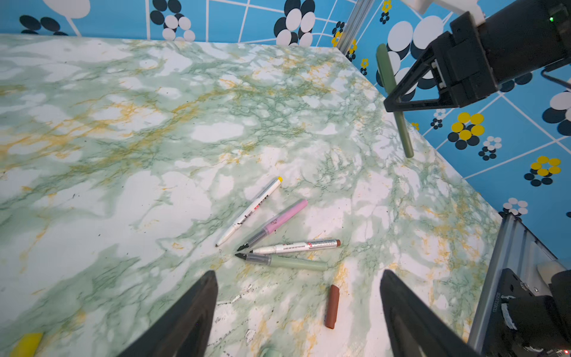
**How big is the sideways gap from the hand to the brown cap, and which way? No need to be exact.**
45mm to the right

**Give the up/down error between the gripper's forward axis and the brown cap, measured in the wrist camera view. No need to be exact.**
164mm down

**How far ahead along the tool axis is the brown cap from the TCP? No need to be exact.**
84mm

